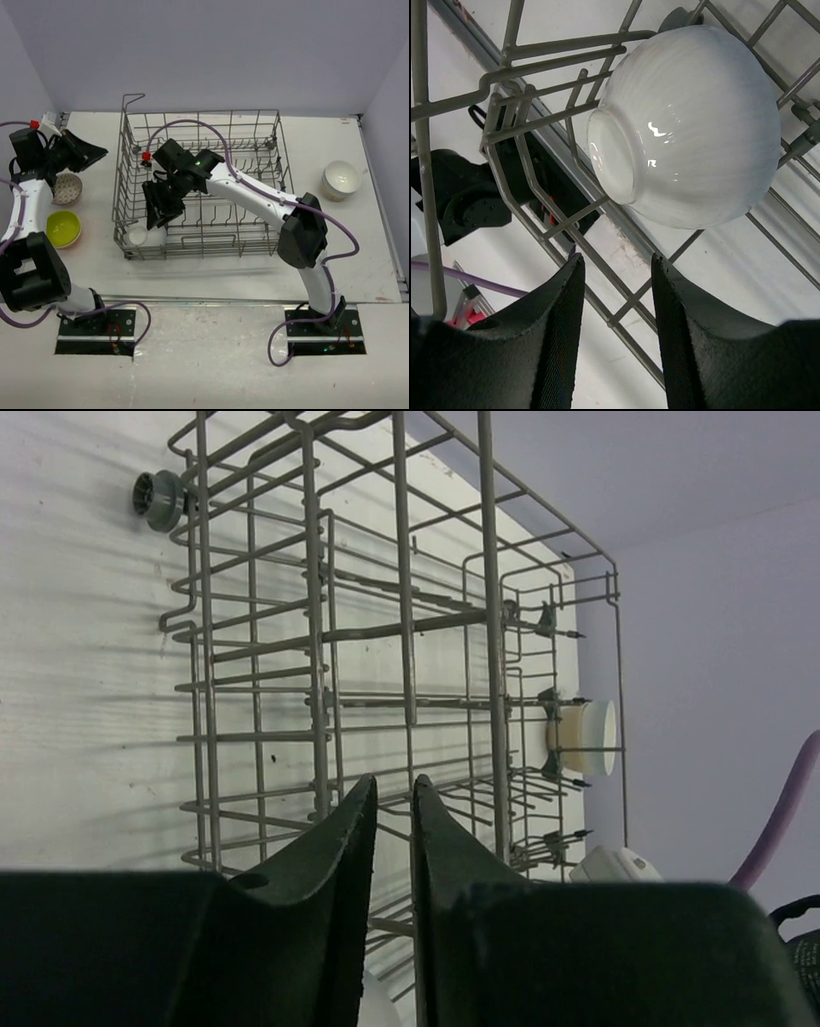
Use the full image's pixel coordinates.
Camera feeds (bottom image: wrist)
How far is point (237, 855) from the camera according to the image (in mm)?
330

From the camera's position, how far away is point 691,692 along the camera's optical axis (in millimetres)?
871

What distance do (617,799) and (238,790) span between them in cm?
77.3

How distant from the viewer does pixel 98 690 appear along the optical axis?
10.95 inches

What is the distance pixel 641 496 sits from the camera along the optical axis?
702mm

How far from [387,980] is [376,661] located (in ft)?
0.931

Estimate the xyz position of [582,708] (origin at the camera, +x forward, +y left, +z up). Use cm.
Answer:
(73.9, -24.3, 2.2)

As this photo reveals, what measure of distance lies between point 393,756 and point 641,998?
1.399 feet

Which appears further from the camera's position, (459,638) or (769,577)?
(769,577)

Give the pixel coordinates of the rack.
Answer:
[397,628]

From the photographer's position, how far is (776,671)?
31.40 inches

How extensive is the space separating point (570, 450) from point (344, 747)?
17.84 inches

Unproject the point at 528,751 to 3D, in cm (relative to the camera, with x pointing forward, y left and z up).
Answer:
(68.2, -15.0, -3.9)

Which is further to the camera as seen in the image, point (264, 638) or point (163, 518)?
point (264, 638)

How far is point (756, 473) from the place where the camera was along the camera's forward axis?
0.651m

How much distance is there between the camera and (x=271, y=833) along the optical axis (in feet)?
1.161

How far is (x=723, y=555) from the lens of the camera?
83.7 cm

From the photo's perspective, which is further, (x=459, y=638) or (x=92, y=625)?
(x=459, y=638)
